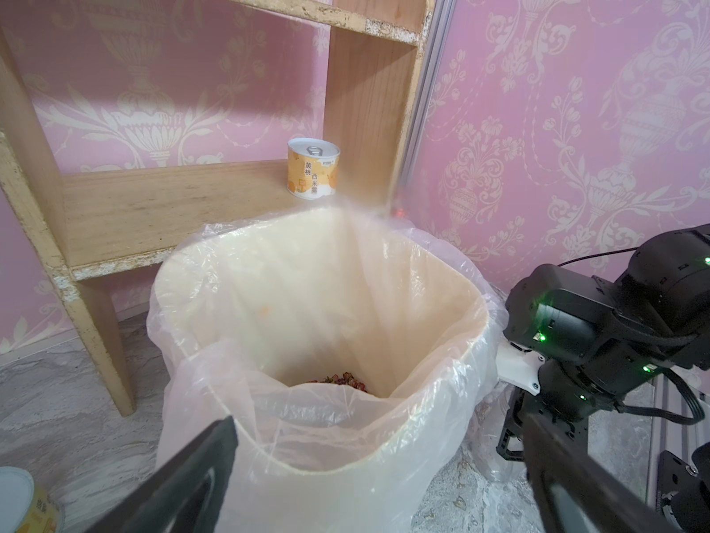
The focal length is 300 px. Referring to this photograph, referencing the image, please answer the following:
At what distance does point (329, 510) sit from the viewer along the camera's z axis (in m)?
0.14

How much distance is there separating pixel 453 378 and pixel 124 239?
1.089 feet

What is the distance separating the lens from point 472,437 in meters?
0.42

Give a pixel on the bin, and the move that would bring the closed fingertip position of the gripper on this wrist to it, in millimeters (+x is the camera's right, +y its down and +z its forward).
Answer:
(306, 286), offset (-62, -28, 253)

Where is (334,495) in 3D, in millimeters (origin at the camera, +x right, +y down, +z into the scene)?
(-8, 94, 134)

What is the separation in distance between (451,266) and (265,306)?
0.644 ft

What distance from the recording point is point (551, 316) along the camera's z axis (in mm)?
215

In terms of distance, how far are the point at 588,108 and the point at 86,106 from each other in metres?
0.80

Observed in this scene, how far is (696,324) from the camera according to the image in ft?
0.59

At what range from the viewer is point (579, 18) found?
51.5cm

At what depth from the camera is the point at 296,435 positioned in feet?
0.50

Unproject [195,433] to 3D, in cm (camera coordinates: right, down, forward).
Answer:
(-7.3, 7.3, 14.7)

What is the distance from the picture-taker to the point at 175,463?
77 millimetres

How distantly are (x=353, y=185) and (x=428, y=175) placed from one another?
41.9cm

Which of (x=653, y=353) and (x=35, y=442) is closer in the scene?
(x=653, y=353)

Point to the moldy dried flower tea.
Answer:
[341,379]

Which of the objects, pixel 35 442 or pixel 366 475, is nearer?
pixel 366 475

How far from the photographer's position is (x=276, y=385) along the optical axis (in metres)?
0.20

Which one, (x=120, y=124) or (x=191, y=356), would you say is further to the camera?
(x=120, y=124)
